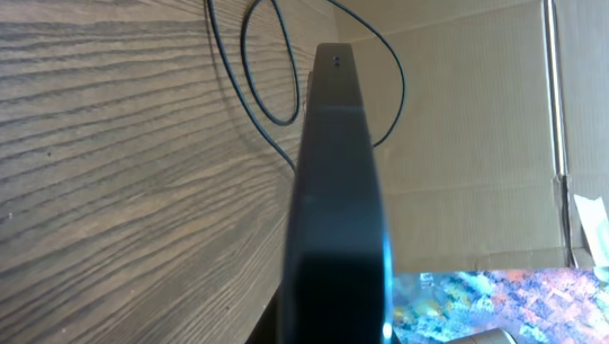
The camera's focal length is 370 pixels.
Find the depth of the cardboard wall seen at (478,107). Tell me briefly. The cardboard wall seen at (478,107) sits about 81.1 cm away.
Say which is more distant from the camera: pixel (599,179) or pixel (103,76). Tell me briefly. Pixel (599,179), by depth.
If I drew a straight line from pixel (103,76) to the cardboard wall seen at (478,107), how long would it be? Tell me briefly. Estimated: 79.5 cm.
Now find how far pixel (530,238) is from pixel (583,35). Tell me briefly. About 44.9 cm apart.
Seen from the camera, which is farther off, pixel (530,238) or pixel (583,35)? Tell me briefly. Pixel (530,238) is more distant.
